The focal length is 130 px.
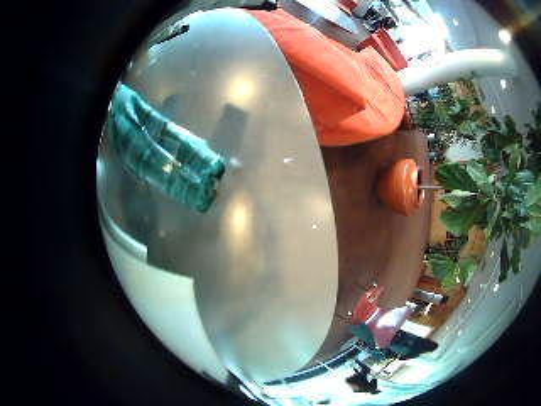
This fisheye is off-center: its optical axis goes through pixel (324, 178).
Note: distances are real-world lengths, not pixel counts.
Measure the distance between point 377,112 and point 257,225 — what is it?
112.0 cm

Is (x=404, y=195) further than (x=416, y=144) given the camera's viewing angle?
No

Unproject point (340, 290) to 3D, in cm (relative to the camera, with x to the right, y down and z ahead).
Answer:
(18.0, 127.1, 115.0)

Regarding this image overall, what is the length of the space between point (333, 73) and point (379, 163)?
145.7cm

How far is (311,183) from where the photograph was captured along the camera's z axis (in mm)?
114

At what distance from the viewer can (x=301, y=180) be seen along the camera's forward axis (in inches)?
4.24

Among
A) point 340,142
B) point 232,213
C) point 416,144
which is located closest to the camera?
point 232,213

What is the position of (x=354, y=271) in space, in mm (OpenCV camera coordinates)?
(347, 1099, 1278)

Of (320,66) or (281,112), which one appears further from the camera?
(320,66)

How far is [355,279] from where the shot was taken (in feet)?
4.265

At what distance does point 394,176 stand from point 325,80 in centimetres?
119.4

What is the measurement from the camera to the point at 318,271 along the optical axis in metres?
0.114

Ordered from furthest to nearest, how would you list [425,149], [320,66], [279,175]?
[425,149] → [320,66] → [279,175]

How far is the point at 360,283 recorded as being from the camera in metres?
1.367

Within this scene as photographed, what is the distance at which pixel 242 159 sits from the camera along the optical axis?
3.13 inches

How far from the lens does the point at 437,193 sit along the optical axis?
3.923 meters

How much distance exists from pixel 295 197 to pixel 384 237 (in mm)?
2016

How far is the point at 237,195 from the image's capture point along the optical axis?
0.077m

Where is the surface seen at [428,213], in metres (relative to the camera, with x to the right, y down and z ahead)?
(3.781, 1.281, 3.724)

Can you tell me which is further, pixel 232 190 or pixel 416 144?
pixel 416 144

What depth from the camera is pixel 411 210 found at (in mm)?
1208

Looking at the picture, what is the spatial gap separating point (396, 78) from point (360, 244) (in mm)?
2388

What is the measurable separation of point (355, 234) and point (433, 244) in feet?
17.445
